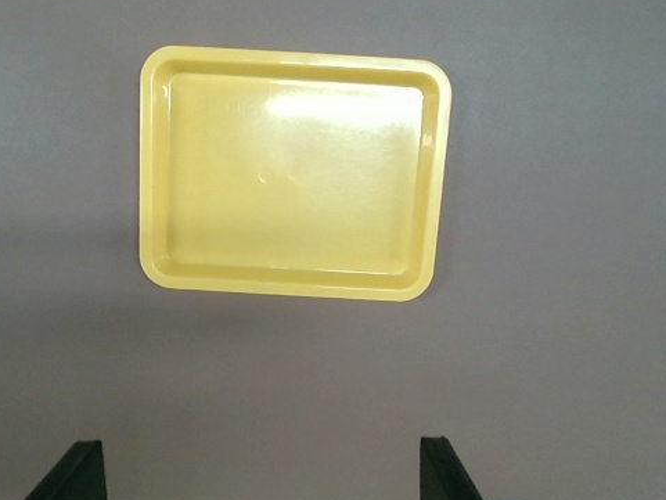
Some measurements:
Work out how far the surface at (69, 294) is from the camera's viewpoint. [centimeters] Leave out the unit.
62.2
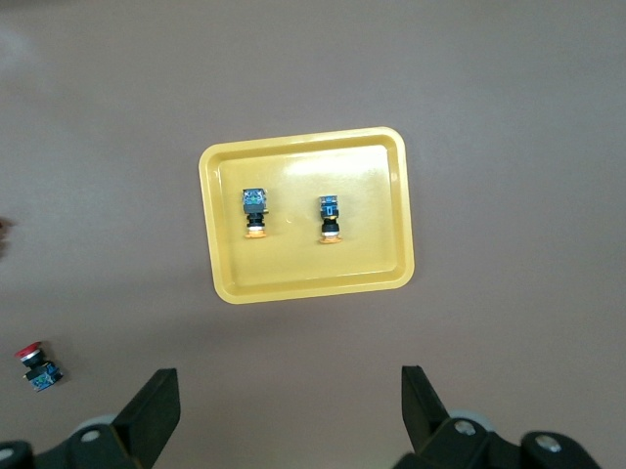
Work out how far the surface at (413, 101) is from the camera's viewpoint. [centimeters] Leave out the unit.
61.7
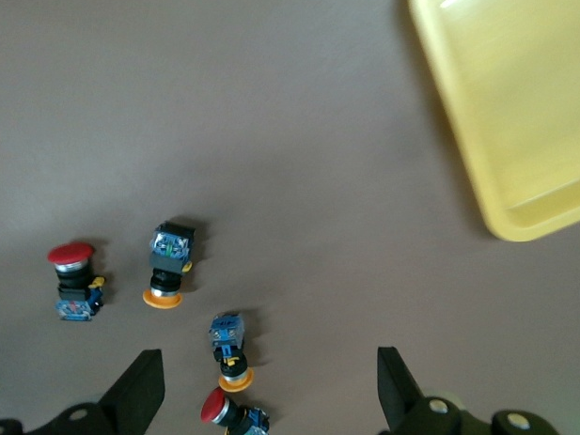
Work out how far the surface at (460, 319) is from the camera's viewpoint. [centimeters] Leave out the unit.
39.1
